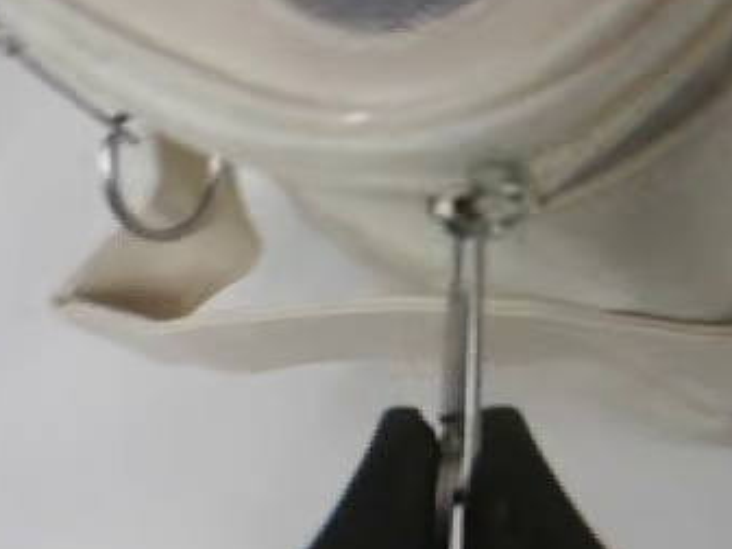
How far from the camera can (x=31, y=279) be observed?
0.324m

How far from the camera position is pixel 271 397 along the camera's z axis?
26.5 cm

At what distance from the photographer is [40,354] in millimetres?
311

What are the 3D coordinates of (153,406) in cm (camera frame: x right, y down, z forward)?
(-5.5, 3.4, 28.4)

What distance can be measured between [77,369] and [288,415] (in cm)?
7.3

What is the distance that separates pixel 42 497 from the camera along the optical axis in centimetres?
29.3

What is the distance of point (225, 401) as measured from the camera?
272 mm

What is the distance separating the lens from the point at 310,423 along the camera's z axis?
0.842 feet

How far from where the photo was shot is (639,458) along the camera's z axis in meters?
0.212

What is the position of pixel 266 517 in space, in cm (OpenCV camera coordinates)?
(-2.3, 5.7, 25.4)

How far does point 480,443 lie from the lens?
4.24 inches

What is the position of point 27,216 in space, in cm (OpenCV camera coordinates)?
(-10.1, -1.7, 33.4)

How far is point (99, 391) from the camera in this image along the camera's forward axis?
0.295 metres

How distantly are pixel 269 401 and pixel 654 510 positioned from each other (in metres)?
0.100

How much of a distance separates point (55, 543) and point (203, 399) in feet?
0.179
